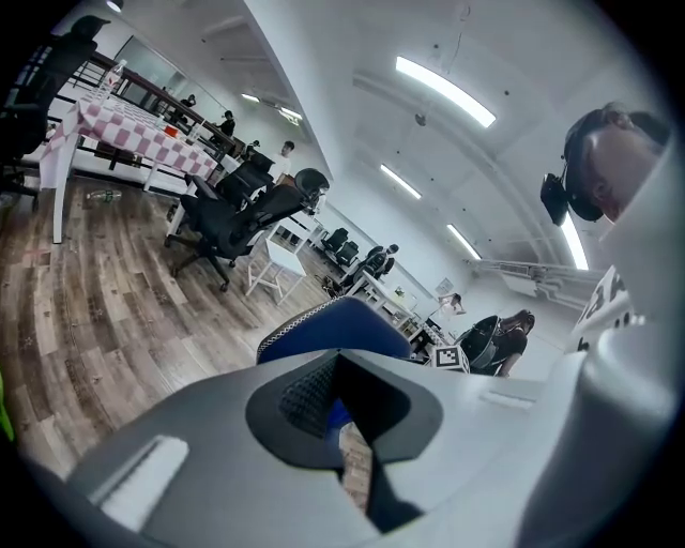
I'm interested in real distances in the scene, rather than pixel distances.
Question: Any idea how far point x=307, y=126 is from point x=339, y=233? Round it.
Answer: roughly 10ft

Question: Which is closer to the camera if you compare point x=307, y=126 and point x=339, y=233?
Answer: Point x=307, y=126, by the look of it.

Question: What's the camera's distance to point x=243, y=257? Round it.
Answer: I'd say 6ft.

Question: Estimate the camera's range to point x=469, y=203. Round it.
Answer: It's about 10ft away.

Question: Quick sanity check: point x=406, y=343 more than 3ft out from the camera? Return a boolean.
Answer: false

Question: Guess how far point x=324, y=218 is from the lens. Round it.
Answer: 17ft.

